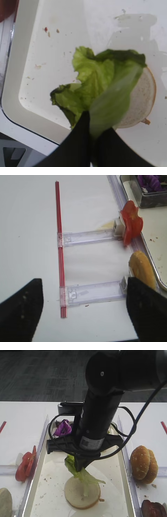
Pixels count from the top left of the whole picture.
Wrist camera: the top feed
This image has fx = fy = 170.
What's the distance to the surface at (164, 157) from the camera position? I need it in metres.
0.219 metres.
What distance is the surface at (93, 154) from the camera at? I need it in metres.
0.099 metres.
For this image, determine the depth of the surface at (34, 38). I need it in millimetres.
215 millimetres.
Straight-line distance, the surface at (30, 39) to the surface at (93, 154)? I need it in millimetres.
169 millimetres.
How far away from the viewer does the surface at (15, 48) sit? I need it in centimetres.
20.8 centimetres.
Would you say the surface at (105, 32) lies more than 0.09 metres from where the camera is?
Yes.
